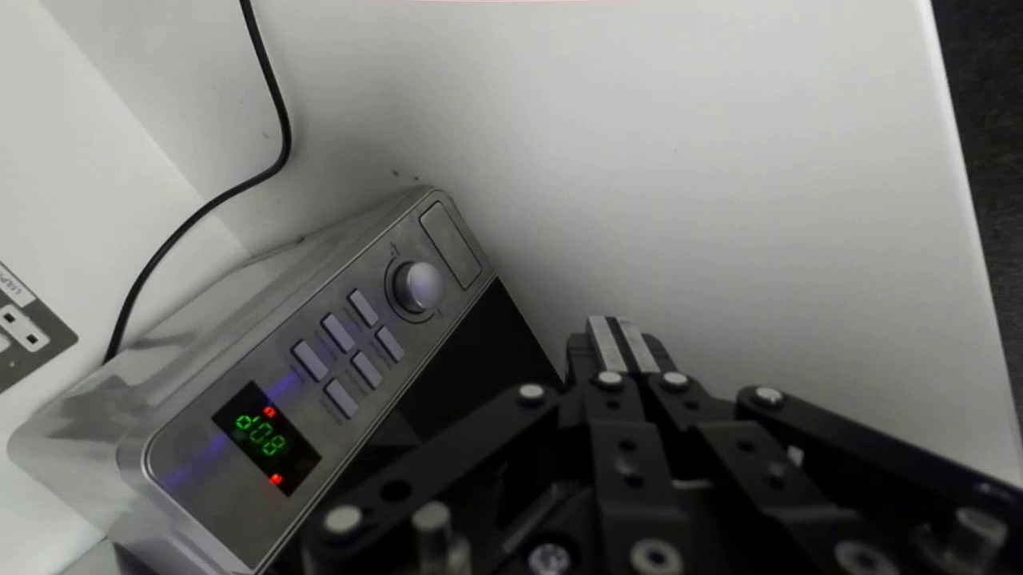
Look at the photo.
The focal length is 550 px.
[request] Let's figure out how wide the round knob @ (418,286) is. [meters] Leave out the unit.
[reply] 0.032
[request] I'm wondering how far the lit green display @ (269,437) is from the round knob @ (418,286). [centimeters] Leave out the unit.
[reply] 11.5
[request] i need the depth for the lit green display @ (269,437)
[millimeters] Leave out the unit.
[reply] 257
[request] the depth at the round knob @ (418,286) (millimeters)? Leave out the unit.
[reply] 326
